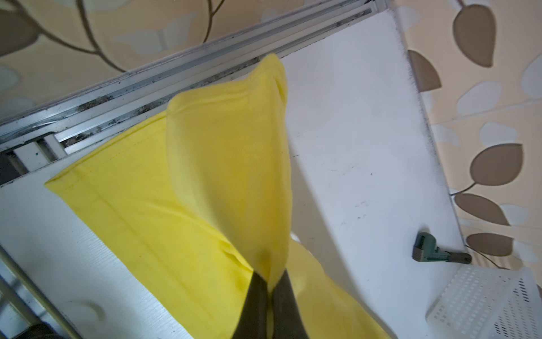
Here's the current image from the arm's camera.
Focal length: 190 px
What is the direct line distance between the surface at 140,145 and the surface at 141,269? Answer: 5.9 inches
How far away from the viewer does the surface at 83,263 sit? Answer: 8.9 inches
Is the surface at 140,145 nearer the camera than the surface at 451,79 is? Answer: yes
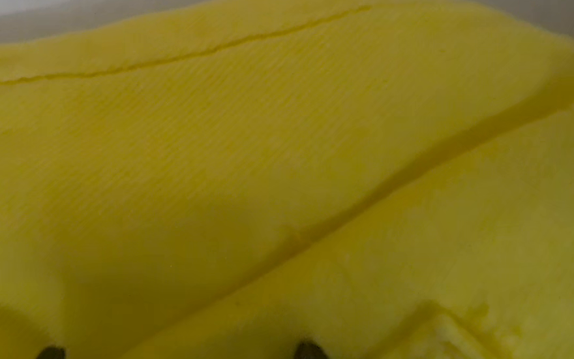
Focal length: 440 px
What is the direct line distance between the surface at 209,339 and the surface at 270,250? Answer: 0.9 inches
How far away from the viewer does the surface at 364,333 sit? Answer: 4.0 inches
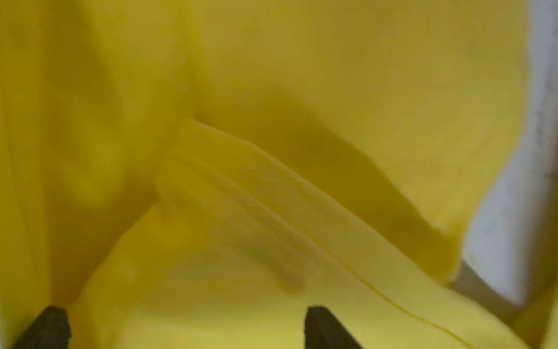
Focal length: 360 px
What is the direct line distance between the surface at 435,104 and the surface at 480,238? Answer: 2.3 inches
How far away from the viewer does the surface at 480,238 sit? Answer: 6.4 inches
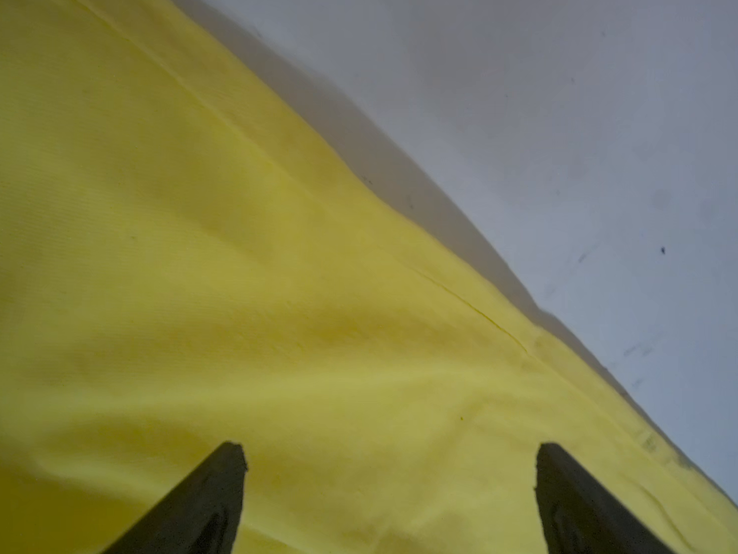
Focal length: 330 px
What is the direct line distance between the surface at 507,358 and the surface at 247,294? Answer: 5.3 inches
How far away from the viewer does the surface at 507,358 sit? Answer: 6.9 inches
